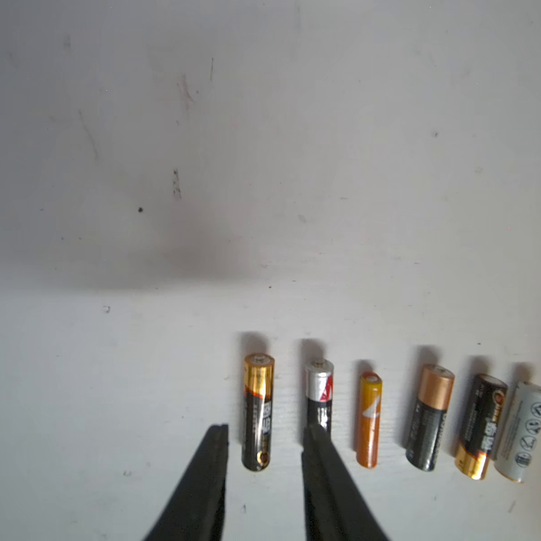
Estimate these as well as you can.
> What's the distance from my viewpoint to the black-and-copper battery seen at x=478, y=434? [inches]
Approx. 6.1 in.
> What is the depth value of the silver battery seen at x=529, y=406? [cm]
Approx. 15.7 cm.
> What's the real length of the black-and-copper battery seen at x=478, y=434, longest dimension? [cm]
Approx. 5.1 cm.
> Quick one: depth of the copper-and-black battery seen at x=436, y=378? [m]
Approx. 0.149 m.
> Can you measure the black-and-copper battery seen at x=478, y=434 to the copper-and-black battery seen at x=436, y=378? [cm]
Approx. 3.9 cm.
